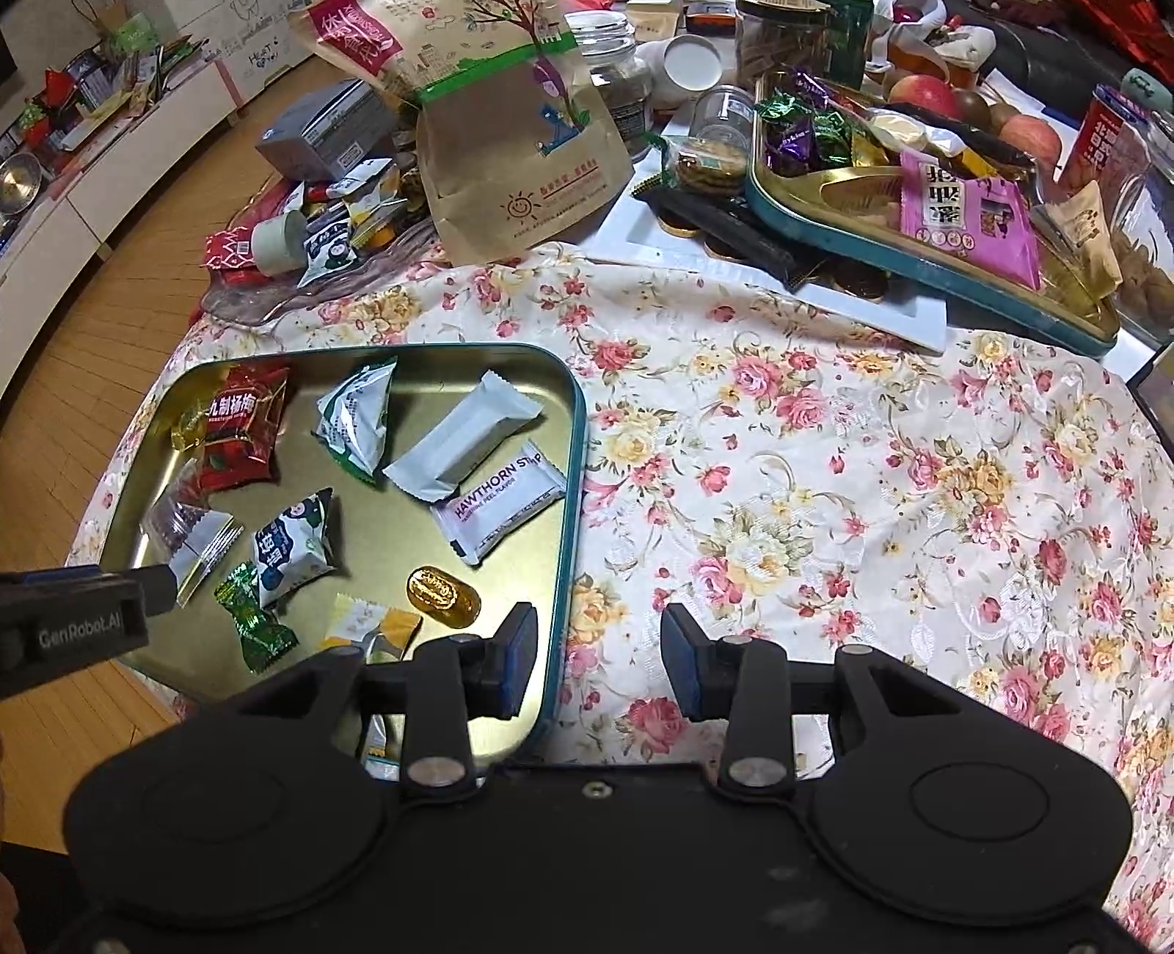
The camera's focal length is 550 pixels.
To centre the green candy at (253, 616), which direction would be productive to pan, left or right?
Left
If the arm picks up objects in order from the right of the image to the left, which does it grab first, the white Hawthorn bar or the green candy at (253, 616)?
The white Hawthorn bar
